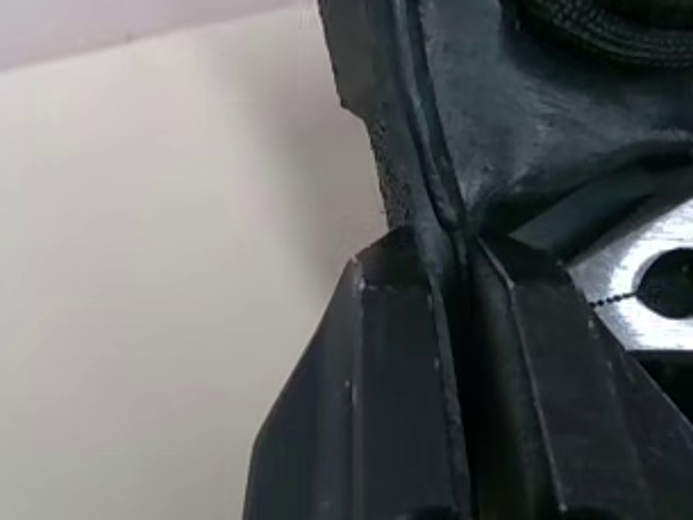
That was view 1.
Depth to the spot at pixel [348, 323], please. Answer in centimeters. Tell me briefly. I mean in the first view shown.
Roughly 7.9 cm.
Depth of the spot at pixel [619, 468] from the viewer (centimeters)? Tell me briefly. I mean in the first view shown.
Roughly 6.5 cm.
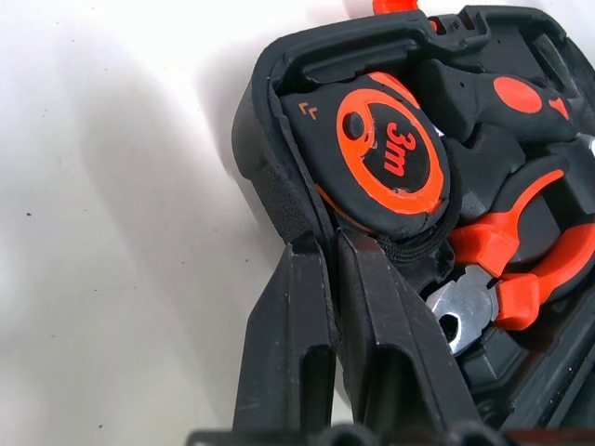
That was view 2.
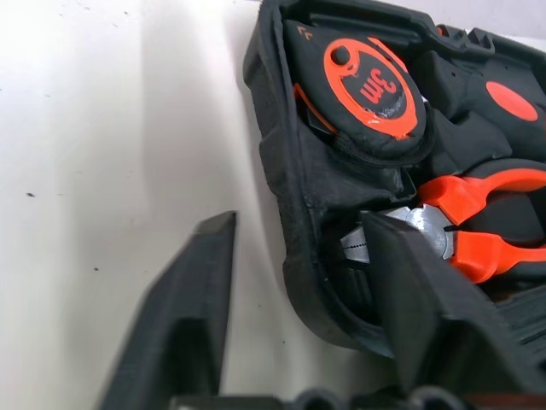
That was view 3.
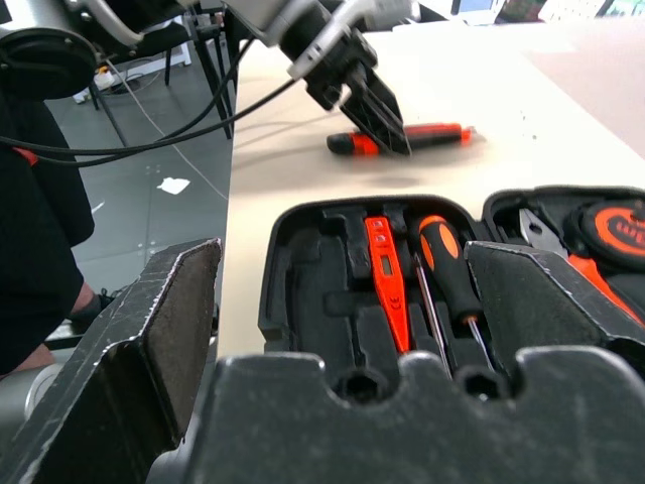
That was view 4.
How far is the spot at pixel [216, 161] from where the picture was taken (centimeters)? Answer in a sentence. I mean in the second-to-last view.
The depth is 13.6 cm.
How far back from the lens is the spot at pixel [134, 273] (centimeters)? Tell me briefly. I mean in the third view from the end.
11.9 cm from the camera.
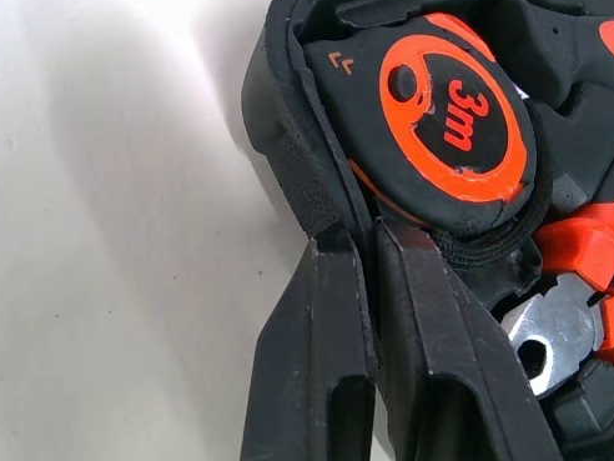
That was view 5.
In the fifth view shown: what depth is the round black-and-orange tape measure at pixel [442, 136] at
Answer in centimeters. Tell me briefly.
About 10.8 cm from the camera.
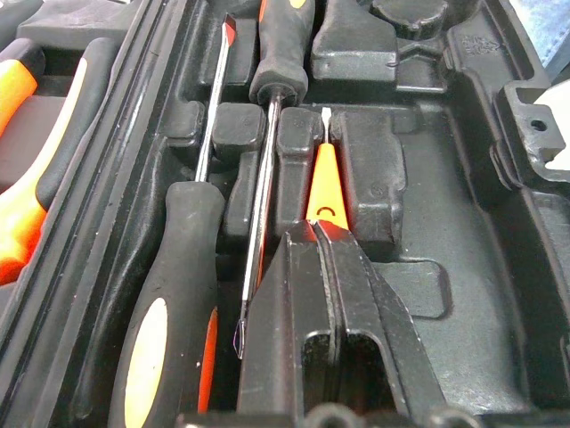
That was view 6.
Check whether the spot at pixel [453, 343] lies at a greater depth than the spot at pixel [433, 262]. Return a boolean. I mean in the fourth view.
False
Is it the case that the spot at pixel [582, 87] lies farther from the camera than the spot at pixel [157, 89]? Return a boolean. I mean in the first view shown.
False
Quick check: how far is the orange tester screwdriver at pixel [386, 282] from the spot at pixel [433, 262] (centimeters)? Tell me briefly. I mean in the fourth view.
Roughly 3.6 cm.
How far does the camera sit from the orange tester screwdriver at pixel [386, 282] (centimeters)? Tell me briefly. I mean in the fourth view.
Somewhere near 24.7 cm.
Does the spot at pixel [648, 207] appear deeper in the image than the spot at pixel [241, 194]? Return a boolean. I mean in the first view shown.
False
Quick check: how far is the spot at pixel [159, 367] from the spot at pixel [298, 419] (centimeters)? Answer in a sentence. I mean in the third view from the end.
That's roughly 2.8 cm.
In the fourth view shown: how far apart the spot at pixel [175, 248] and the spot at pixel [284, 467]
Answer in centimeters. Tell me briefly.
Looks like 5.3 cm.
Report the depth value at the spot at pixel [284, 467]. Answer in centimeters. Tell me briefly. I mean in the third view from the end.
4.0 cm or so.
